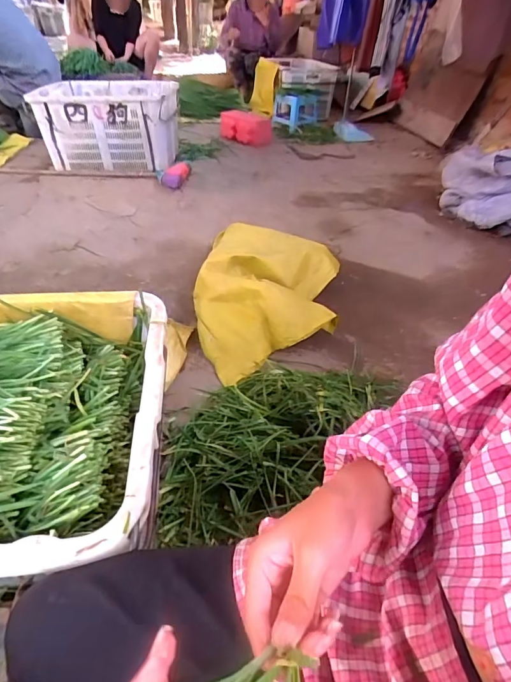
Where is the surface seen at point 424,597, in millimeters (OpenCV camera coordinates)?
(124, 189, 306)

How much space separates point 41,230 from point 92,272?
407 millimetres

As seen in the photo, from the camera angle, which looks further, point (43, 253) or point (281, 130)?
point (281, 130)

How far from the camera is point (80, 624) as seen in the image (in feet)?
1.180

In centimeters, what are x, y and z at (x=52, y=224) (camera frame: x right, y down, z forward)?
(-83.8, -48.3, 171.4)

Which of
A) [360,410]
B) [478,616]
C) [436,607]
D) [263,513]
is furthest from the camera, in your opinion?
[360,410]

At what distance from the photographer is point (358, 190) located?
6.806 ft

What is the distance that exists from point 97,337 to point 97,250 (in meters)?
0.899

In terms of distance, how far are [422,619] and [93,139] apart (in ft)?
6.921

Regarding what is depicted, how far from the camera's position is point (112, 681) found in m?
0.343

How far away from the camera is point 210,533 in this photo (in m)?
0.774

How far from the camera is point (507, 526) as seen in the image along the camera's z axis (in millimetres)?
238

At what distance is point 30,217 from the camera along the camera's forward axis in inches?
68.97

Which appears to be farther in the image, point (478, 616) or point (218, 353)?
point (218, 353)

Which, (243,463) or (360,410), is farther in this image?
(360,410)

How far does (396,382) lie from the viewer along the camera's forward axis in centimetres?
110.9

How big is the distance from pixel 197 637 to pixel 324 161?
2.400 metres

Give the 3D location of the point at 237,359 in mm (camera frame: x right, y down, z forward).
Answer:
(-49, 51, 1117)

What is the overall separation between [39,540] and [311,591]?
12.51 inches

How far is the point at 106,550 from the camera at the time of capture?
41.6cm

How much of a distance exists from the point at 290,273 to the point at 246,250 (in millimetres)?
159

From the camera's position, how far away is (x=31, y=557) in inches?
16.10

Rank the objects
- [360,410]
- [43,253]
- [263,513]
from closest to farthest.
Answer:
[263,513] → [360,410] → [43,253]
